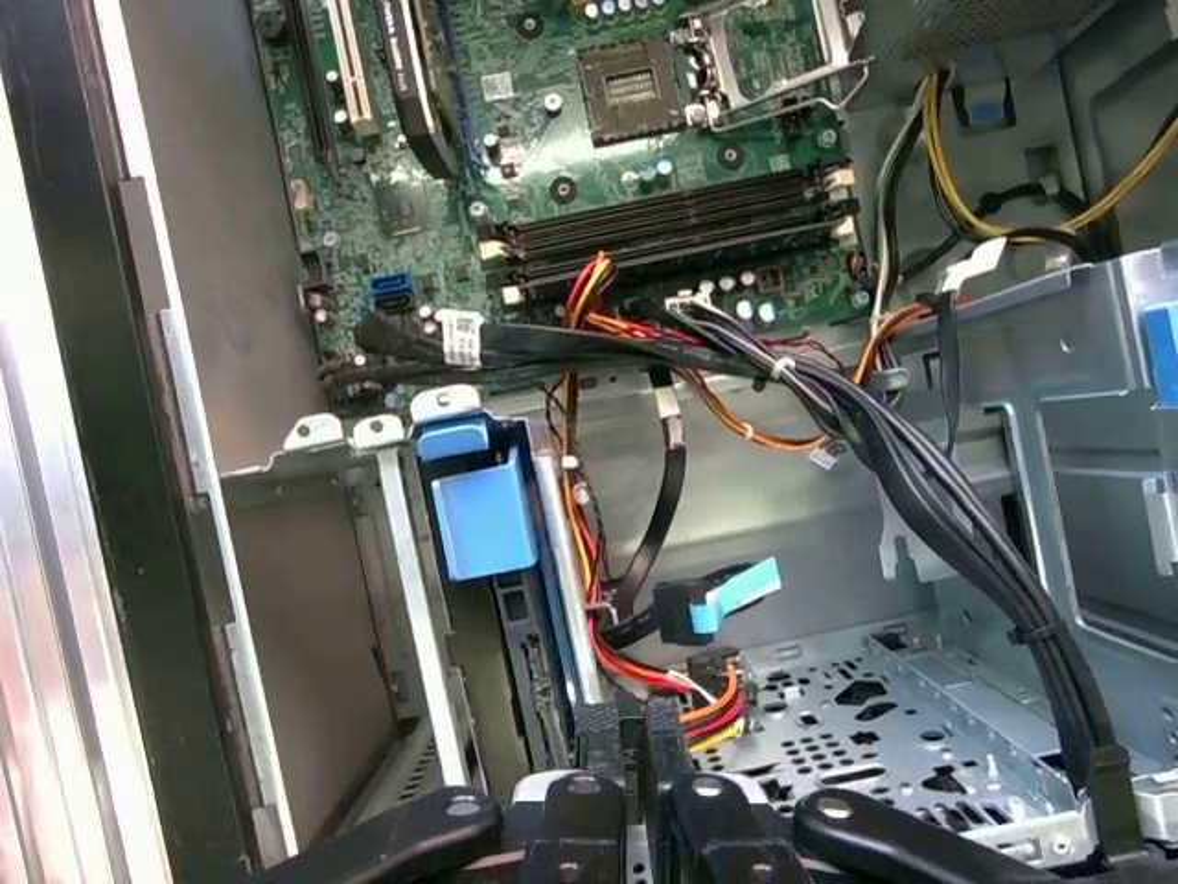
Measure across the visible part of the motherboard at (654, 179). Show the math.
Actual size ≈ 24.1 cm
Edge pixels: (287, 183), (852, 178)
Size in the image = √((852 − 287)² + (183 − 178)²) = 565 px
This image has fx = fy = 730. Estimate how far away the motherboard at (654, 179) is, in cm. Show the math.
Distance from the camera = focal length × actual size / size in the image = 730 × 24.1 / 565 = 31.1 cm
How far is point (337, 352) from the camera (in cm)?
32.2
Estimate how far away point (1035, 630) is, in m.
0.202
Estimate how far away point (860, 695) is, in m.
0.287
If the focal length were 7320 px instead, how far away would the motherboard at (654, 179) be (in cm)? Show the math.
Distance from the camera = focal length × actual size / size in the image = 7320 × 24.1 / 565 = 312.2 cm
